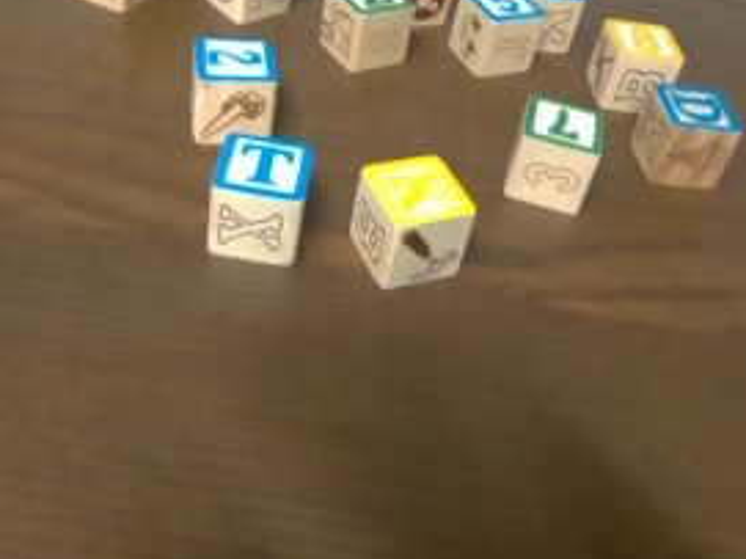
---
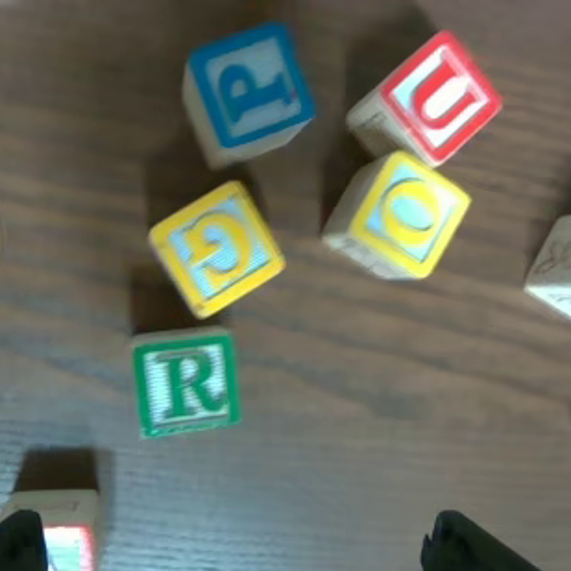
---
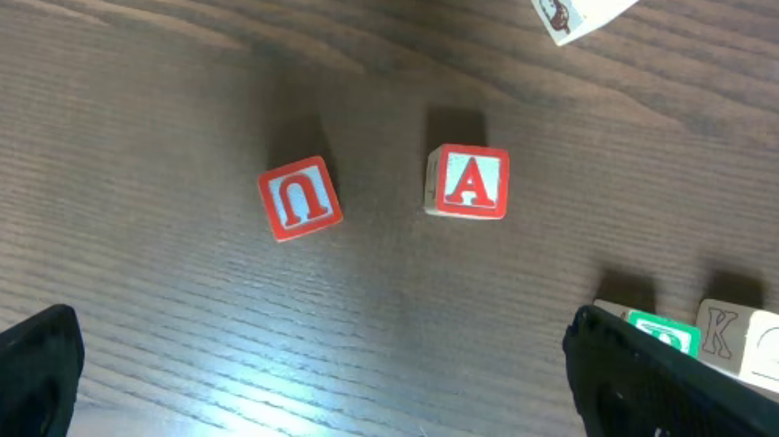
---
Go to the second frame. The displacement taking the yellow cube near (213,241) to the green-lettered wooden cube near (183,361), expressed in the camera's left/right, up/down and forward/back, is 9 mm left, 35 mm down and 1 mm forward.
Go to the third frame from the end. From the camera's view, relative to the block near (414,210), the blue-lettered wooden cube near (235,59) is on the left.
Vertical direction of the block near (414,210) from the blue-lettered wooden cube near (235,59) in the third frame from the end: down
